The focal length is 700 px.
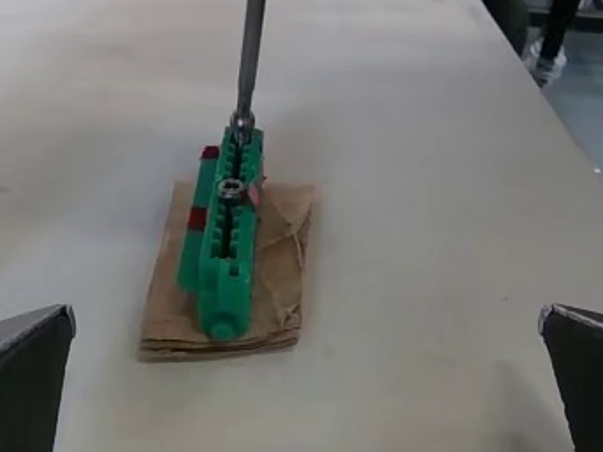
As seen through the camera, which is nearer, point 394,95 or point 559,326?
point 559,326

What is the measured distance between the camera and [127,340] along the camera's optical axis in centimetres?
11.5

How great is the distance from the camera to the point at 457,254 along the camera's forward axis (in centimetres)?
13.7

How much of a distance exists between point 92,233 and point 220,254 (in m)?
0.035

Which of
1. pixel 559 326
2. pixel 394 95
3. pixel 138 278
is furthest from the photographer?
pixel 394 95

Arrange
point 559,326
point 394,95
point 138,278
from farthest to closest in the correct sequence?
point 394,95, point 138,278, point 559,326

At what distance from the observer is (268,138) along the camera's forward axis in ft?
0.557

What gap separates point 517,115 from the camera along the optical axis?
0.182 meters

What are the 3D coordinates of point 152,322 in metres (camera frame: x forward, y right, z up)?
(0.116, -0.025, -0.016)

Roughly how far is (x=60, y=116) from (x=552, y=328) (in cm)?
12.8

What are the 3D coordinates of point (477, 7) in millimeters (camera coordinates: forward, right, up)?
(244, 58, 73)

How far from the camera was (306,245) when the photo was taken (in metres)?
0.136

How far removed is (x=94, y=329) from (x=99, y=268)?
16 mm

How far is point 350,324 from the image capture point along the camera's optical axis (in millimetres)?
120

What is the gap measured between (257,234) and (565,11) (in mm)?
992

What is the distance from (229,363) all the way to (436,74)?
120mm

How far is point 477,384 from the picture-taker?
111 millimetres

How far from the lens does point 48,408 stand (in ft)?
0.287

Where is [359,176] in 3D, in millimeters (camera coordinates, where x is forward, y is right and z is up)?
(158, 13, 11)

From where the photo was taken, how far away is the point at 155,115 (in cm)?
17.6

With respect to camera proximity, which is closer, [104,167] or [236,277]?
[236,277]

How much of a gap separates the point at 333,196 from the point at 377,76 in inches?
2.42
